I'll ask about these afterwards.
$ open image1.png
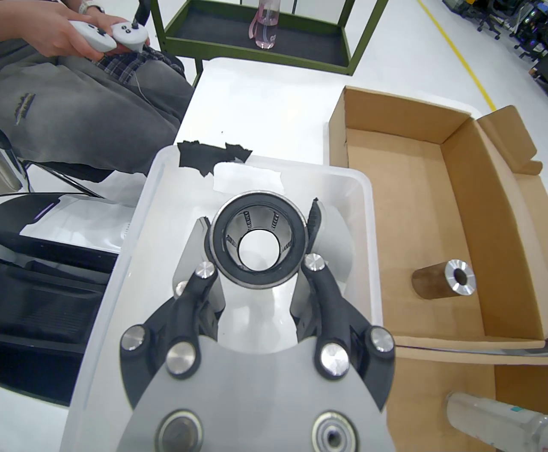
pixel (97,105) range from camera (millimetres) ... 364
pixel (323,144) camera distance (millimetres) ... 333
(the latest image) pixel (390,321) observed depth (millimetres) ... 229
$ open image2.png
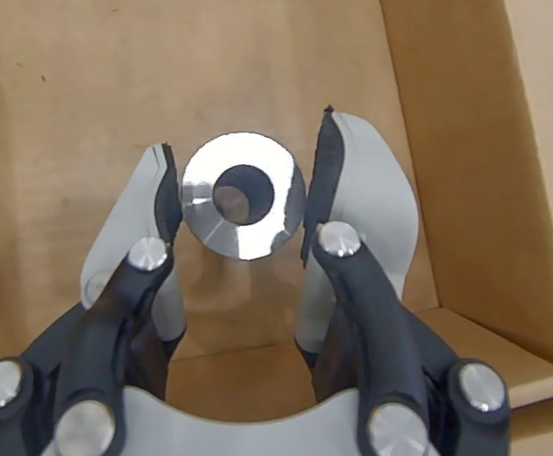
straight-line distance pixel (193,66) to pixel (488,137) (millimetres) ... 119
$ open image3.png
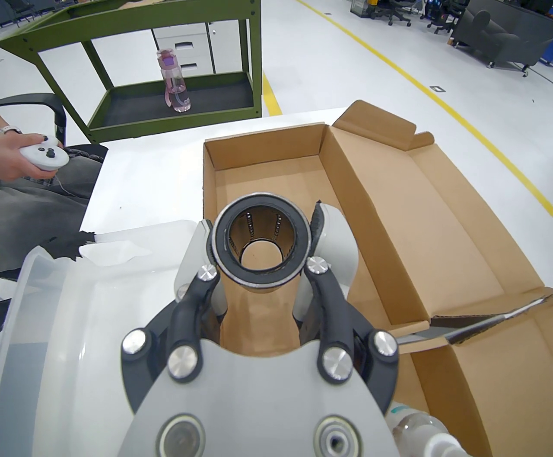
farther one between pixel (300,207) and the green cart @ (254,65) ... green cart @ (254,65)
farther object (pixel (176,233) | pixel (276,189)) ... pixel (276,189)
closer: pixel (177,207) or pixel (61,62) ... pixel (177,207)
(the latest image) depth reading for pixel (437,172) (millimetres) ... 385
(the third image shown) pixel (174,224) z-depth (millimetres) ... 222
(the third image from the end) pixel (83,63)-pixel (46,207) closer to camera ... pixel (83,63)
